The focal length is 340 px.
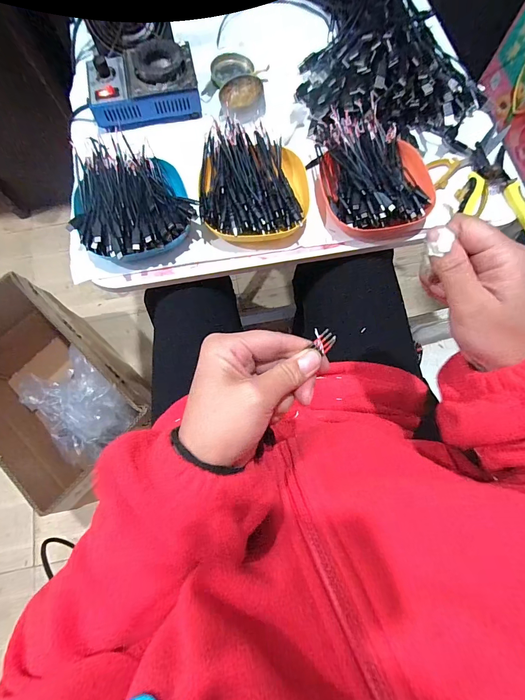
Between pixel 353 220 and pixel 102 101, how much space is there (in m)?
0.375

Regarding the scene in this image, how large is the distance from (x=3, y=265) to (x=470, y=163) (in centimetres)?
120.6

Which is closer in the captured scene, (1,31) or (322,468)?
(322,468)

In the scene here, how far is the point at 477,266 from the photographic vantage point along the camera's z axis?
0.232 metres

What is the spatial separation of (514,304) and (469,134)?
1.354 feet

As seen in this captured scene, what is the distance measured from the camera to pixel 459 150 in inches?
18.42

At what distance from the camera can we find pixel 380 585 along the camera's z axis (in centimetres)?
18.5

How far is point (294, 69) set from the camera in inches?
20.45

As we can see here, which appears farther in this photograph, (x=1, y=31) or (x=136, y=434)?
(x=1, y=31)

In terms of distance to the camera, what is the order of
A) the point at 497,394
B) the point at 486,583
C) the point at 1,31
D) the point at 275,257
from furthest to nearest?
the point at 1,31 > the point at 275,257 > the point at 497,394 > the point at 486,583

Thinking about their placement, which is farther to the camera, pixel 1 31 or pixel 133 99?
pixel 1 31

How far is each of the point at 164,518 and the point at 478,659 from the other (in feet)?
0.543

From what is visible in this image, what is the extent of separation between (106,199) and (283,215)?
0.215 metres

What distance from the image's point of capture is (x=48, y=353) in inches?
37.18

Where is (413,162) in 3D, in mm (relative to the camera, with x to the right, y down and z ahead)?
(197, -243, 439)

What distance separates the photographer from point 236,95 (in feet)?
1.585

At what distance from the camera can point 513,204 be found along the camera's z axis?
44.2 centimetres

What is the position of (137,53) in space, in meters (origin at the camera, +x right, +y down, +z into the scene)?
(-0.168, -0.400, 0.455)

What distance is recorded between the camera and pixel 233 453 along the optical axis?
0.670 feet

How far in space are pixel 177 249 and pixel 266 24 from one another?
0.436 m

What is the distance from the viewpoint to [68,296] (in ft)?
3.136

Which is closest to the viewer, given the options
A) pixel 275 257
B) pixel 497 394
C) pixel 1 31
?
pixel 497 394

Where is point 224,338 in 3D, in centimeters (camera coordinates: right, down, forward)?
(-2.5, -0.8, 22.1)
